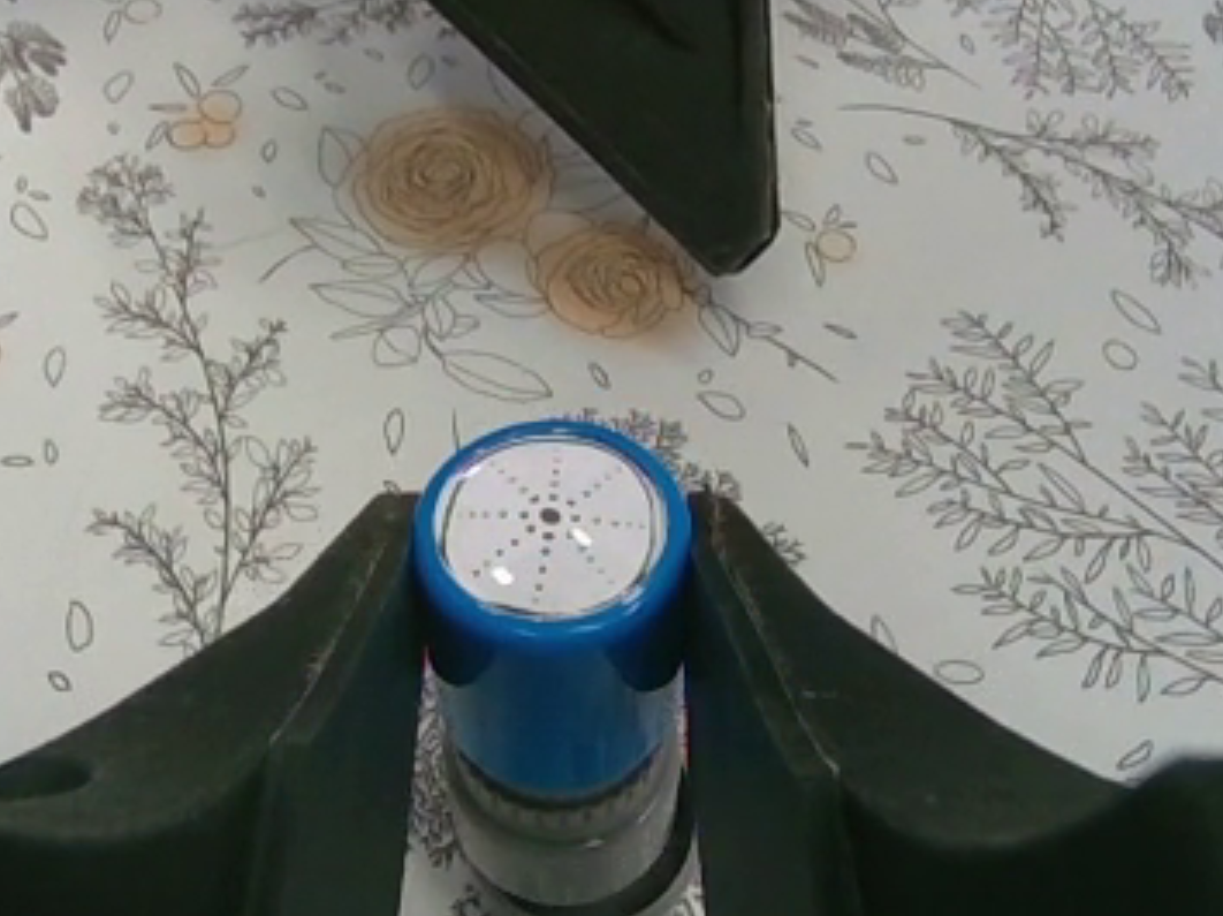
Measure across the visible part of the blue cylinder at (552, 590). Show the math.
Actual size ≈ 4.0 cm
Edge pixels: (552, 423), (552, 800)
Size in pixels = 800 − 423 = 377 px
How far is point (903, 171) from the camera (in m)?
0.272
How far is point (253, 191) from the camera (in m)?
0.266
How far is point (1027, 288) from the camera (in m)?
0.255
